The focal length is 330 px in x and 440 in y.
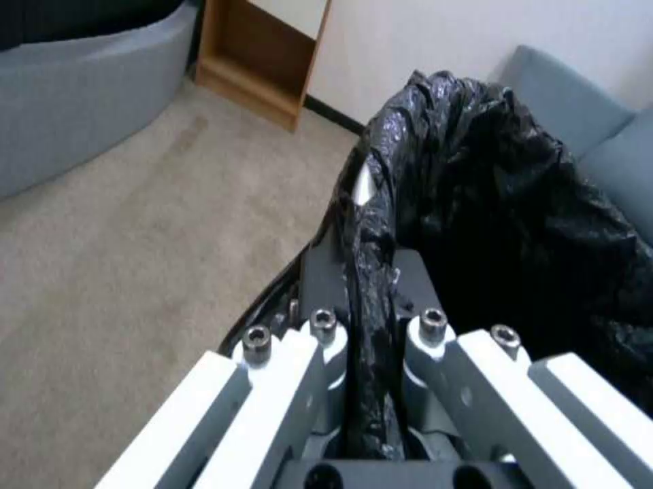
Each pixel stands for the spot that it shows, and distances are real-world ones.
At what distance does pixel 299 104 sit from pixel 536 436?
1.279 metres

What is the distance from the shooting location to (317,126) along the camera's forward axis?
1.468 m

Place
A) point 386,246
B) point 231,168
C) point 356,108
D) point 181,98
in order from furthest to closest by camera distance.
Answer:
point 356,108 → point 181,98 → point 231,168 → point 386,246

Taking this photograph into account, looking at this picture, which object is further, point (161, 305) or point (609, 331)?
point (161, 305)

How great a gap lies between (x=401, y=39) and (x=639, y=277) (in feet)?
4.783

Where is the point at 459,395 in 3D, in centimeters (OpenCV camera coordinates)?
(2.8, 2.4, 7.0)

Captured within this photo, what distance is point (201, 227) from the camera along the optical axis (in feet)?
2.407

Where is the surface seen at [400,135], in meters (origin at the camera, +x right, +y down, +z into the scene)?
(0.029, -0.032, 0.133)

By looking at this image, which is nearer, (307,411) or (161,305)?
(307,411)

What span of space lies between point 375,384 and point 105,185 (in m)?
0.780

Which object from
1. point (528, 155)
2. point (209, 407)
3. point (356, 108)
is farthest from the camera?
point (356, 108)

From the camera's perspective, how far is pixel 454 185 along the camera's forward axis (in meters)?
0.182

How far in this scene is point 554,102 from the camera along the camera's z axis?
4.609 feet

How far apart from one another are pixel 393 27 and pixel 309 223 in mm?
902

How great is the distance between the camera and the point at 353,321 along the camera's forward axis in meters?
0.089

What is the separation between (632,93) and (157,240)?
6.634ft

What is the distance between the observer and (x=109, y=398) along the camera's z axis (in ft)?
1.444

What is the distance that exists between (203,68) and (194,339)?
910 millimetres

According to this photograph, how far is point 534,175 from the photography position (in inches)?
7.39

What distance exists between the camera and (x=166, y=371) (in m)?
0.496

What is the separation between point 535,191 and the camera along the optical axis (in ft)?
0.631

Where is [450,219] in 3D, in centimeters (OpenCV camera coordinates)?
(7.2, -1.0, 19.2)

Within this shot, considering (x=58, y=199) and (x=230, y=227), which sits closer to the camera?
(x=58, y=199)
